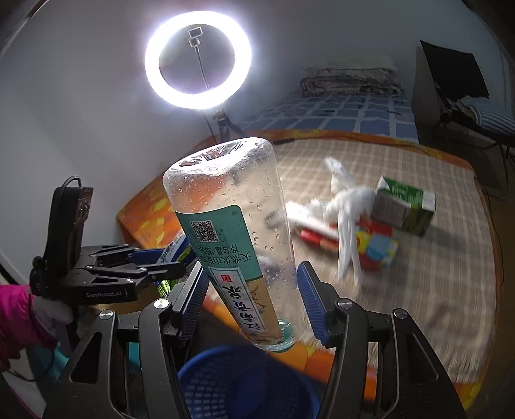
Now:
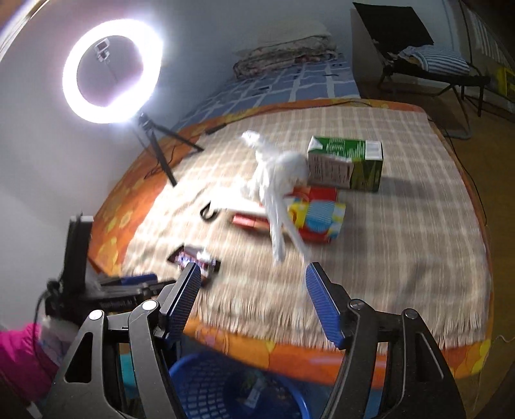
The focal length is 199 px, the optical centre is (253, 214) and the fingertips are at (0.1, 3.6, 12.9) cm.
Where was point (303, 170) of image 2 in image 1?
[372, 205]
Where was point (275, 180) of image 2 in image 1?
[354, 209]
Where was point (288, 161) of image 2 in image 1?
[365, 195]
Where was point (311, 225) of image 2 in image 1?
[369, 254]
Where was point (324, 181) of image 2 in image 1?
[382, 217]
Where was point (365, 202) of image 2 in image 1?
[411, 243]
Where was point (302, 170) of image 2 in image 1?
[371, 205]
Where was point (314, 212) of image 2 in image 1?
[374, 243]
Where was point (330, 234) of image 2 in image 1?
[382, 265]
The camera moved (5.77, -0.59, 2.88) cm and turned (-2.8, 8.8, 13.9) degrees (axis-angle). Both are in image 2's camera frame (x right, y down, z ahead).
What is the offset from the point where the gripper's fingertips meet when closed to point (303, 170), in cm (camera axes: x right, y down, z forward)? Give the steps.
Match in image 1: (372, 205)
Lens distortion: too large to triangulate
Depth ≈ 24.0 cm
Right of the camera ≈ 6.3 cm
Down from the camera ≈ -5.5 cm
Offset = (right, down, depth) - fingertips = (6.3, -5.5, 24.0) - (0.1, 3.6, 12.9) = (6.2, -9.1, 11.1) cm
Between the fingers? no
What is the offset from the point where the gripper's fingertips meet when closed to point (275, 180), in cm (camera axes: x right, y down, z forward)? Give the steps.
Match in image 1: (354, 209)
Lens distortion: too large to triangulate
Depth ≈ 20.2 cm
Right of the camera = (x - centre x) × depth / focal length = (275 - 253) × 20.2 / 199 = 2.2 cm
Down from the camera = (y - centre y) × depth / focal length = (180 - 214) × 20.2 / 199 = -3.5 cm
Offset = (right, down, depth) - fingertips = (2.2, -3.5, 20.2) - (0.1, 3.6, 12.9) = (2.1, -7.1, 7.3) cm
Between the fingers? no
